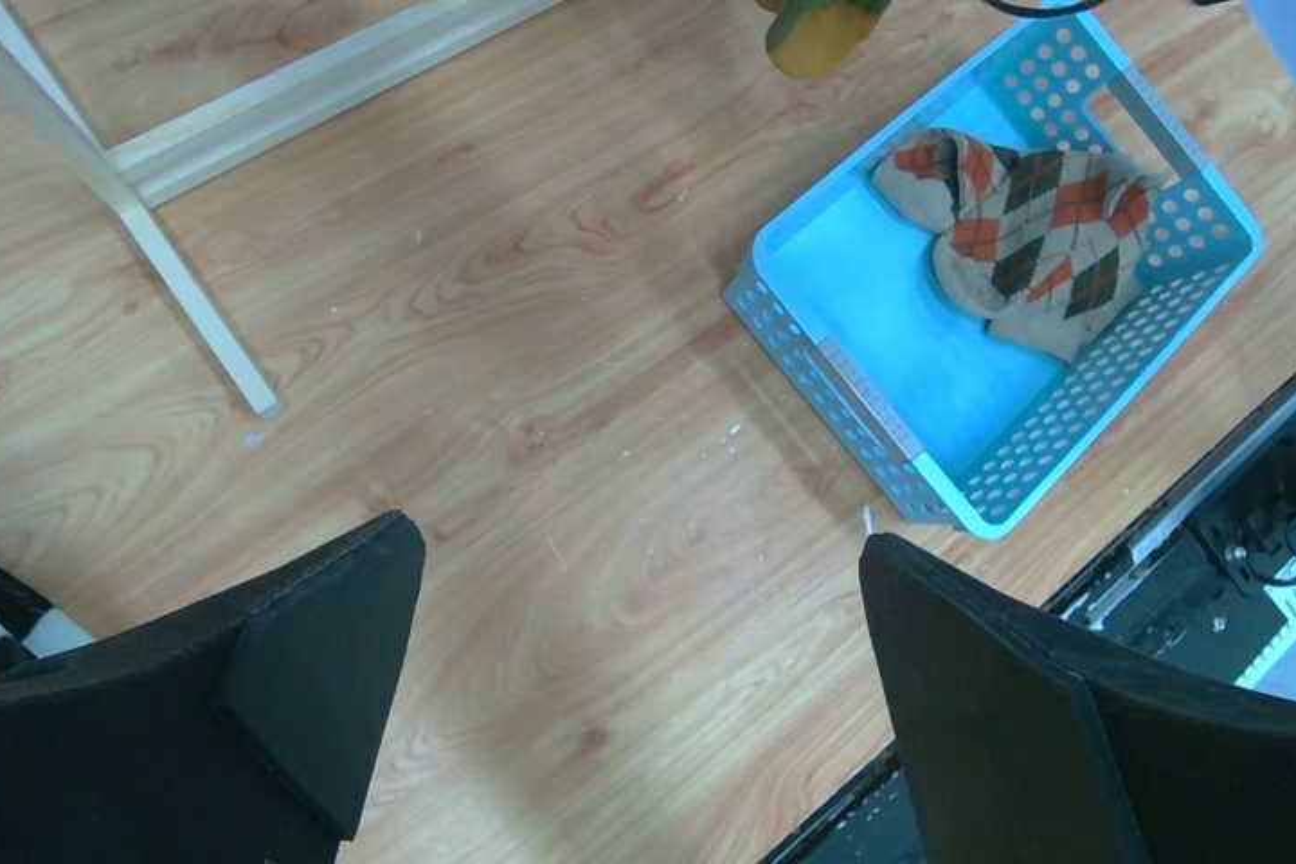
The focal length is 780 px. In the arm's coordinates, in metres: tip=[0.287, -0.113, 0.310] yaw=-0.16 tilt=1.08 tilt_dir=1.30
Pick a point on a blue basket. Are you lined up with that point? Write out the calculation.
Blue basket: pixel (965, 418)
Going straight down, the gripper lands at: (528, 572)
Error right in the image ≈ 0.282 m
Error up in the image ≈ 0.107 m
Image right, in the arm's axes = (cos(yaw), sin(yaw)) = (cos(-0.16), sin(-0.16)) = (0.987, -0.159)
Image up, in the arm's axes = (-sin(yaw), cos(yaw)) = (0.159, 0.987)
Move = error right * image right + error up * image up = 0.282 * (0.987, -0.159) + 0.107 * (0.159, 0.987) = (0.295, 0.061) m
New position = tip + move = (0.287, -0.113) + (0.295, 0.061) = (0.582, -0.052) m
Distance to move = sqrt(0.295^2 + 0.061^2) = 0.301 m
Lined up (within 0.02 m)? 0.301 >= 0.02, so no
